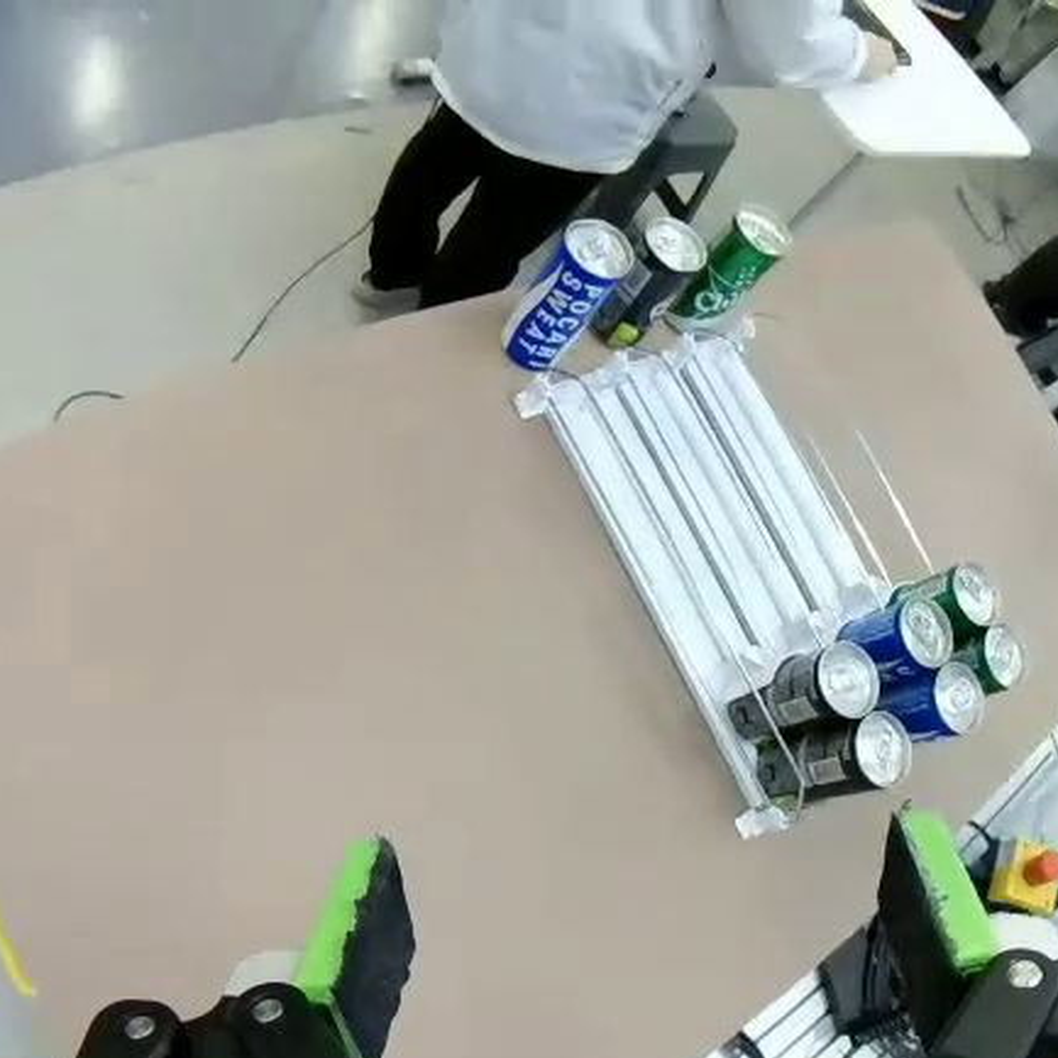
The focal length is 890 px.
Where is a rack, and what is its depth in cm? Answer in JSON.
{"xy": [744, 563], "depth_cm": 71.0}
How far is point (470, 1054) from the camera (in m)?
0.516
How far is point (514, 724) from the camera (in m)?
0.596
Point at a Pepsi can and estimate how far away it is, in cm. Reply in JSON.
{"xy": [592, 257], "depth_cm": 58.1}
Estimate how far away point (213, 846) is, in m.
0.492
